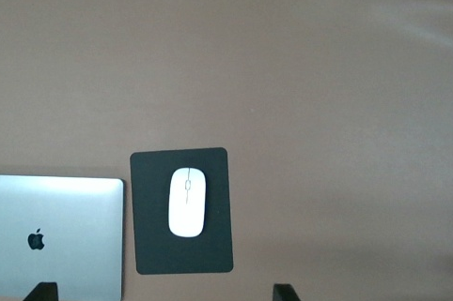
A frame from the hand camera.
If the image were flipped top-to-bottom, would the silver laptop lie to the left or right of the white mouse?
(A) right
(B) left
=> (B) left
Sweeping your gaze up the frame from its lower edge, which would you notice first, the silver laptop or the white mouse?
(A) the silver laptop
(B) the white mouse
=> (A) the silver laptop
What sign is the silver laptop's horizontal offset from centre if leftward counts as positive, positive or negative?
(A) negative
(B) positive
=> (B) positive
